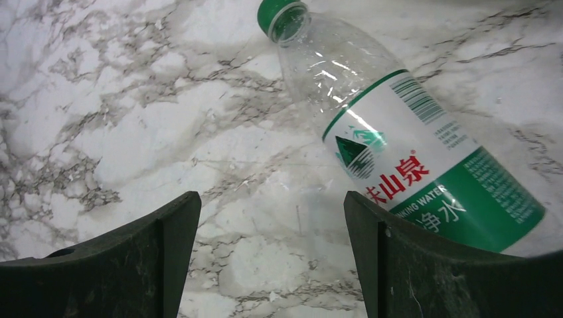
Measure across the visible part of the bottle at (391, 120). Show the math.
Physical size ≈ 5.7 cm
Edge pixels: (344, 168), (423, 89)
Size in pixels = sqrt((423 - 344)^2 + (168 - 89)^2) = 112 px
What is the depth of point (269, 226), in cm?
22.7
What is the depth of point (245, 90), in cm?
24.4
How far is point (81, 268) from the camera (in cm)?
6.1
